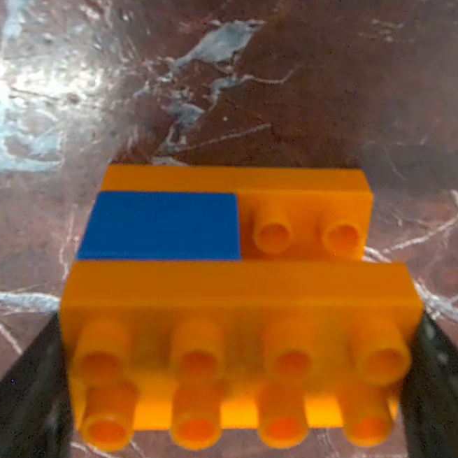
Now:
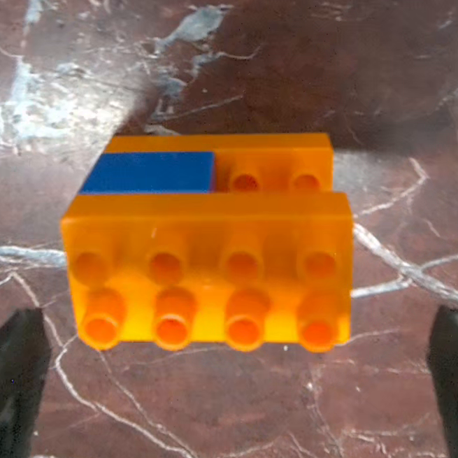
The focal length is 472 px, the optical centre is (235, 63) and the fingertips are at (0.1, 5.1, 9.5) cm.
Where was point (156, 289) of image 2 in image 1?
[179, 382]
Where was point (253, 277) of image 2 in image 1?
[303, 375]
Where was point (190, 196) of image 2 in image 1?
[218, 265]
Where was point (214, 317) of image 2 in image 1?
[245, 401]
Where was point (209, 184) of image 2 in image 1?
[238, 244]
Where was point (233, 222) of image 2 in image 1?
[276, 308]
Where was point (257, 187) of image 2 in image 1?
[288, 240]
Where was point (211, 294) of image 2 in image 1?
[244, 381]
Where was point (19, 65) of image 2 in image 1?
out of view
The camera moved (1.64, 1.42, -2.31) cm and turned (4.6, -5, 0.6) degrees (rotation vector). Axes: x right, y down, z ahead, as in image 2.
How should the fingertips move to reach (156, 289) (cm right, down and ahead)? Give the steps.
Same point in image 1: (179, 382)
Lens distortion: small
With the camera's turn undone = (179, 382) rotated by (-4.6, 5, -0.6) degrees = (222, 439)
Parallax in y = 439 - 289 = 150 px
Pixels from centre = 439 - 63 = 376 px
Depth = (focal length · move down - pixels from centre · move ahead) / parallax = (472 · 1.42 - 376 · (-2.31)) / 150 = (670.24 - (-868.56)) / 150 = 1538.8 / 150 = 10.3 cm
Right of the camera ≈ -1.7 cm
Down from the camera ≈ 4.6 cm
Offset = (right, down, depth) - fingertips = (-1.7, 4.6, 10.3) - (0.1, 5.1, 9.5) = (-1.8, -0.5, 0.8) cm
Between the fingers? maybe
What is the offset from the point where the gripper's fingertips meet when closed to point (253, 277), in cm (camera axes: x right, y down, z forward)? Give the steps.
Same point in image 1: (303, 375)
Lens distortion: small
With the camera's turn undone = (303, 375) rotated by (-4.6, 5, -0.6) degrees = (355, 438)
Parallax in y = 438 - 277 = 161 px
Pixels from centre = 438 - 63 = 375 px
Depth = (focal length · move down - pixels from centre · move ahead) / parallax = (472 · 1.42 - 375 · (-2.31)) / 161 = (670.24 - (-866.25)) / 161 = 1536.49 / 161 = 9.5 cm
Right of the camera ≈ 0.4 cm
Down from the camera ≈ 4.1 cm
Offset = (right, down, depth) - fingertips = (0.4, 4.1, 9.5) - (0.1, 5.1, 9.5) = (0.3, -1.0, 0.0) cm
Between the fingers? yes
